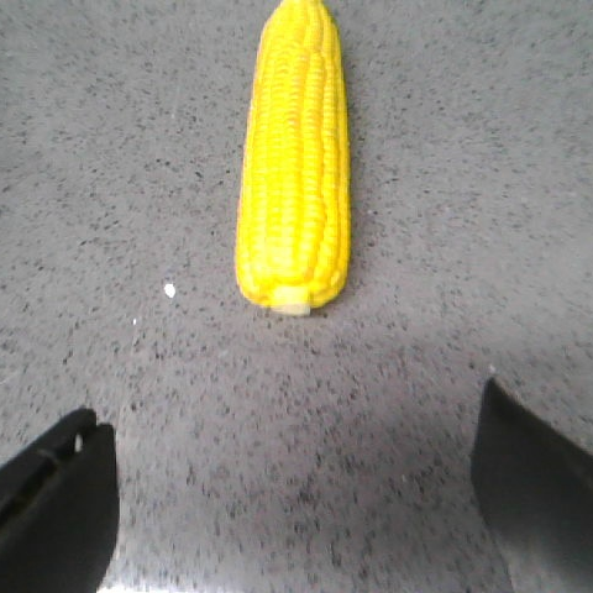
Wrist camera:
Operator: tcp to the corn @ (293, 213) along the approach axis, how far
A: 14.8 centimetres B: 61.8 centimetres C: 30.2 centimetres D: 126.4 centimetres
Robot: A
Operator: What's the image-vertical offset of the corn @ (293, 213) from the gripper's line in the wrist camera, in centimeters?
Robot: up by 0.9 centimetres
